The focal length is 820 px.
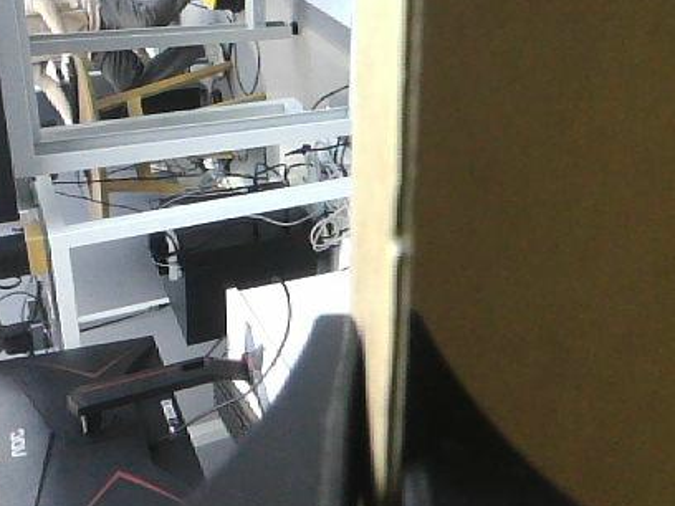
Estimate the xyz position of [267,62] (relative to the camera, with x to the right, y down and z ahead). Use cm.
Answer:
(-26.5, -71.6, 301.9)

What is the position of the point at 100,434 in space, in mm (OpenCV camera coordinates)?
(-463, 349, 1681)

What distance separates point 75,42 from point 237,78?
90.5 cm

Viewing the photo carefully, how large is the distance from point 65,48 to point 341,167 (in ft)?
3.112

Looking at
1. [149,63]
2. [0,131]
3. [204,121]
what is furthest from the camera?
[149,63]

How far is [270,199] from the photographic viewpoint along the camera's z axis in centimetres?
210.2

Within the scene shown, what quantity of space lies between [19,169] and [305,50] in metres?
1.211

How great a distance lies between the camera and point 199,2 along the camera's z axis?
3196 mm

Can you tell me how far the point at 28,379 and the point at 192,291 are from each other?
0.637 meters

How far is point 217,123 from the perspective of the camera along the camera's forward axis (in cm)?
214.1

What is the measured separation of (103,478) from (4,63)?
31.65 inches

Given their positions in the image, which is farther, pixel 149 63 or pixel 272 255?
pixel 149 63

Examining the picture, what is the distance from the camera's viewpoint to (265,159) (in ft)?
9.113

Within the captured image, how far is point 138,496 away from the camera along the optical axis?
1556mm

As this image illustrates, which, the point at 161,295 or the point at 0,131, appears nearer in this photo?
the point at 0,131

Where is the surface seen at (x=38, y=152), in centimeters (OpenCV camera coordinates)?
(-65.3, -22.1, 180.9)

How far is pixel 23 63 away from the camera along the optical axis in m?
1.594

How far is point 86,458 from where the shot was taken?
162.9 centimetres

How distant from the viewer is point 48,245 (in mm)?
1839

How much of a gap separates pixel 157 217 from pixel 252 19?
3.708ft

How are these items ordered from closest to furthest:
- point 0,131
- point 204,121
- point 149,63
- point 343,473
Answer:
point 343,473
point 0,131
point 204,121
point 149,63

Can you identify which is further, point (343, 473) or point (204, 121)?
point (204, 121)

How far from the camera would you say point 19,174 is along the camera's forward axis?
173.8cm
